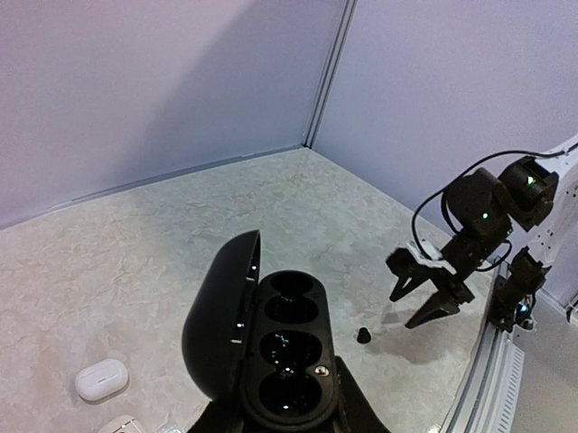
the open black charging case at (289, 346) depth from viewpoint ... 8.2 cm
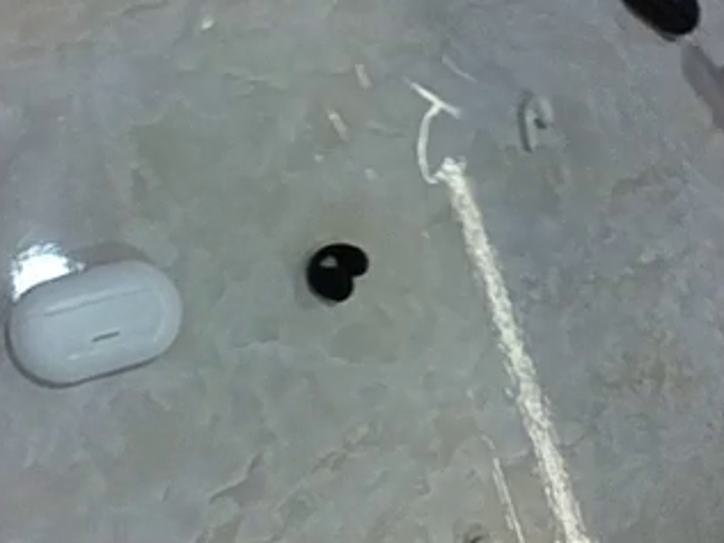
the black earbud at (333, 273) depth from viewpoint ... 33.8 cm
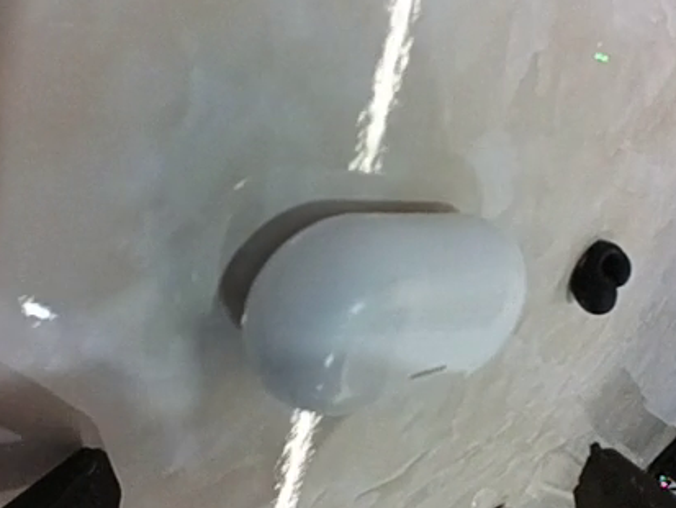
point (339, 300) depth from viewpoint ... 8.8 cm
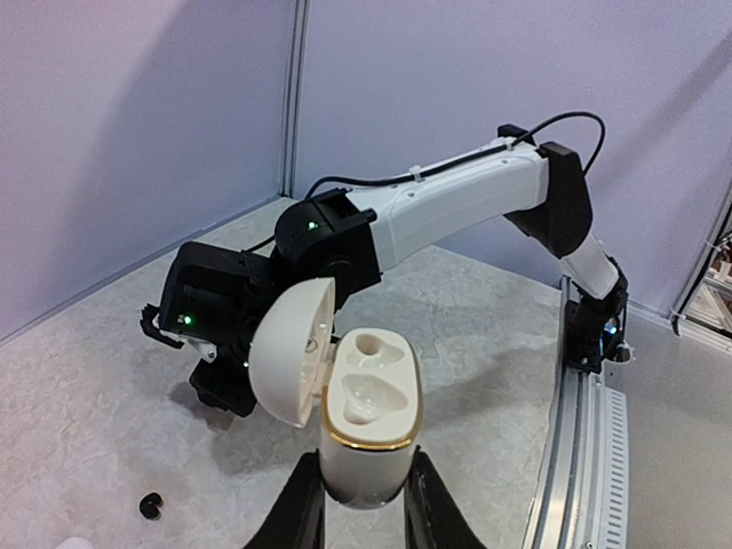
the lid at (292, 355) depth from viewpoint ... 8.2 cm
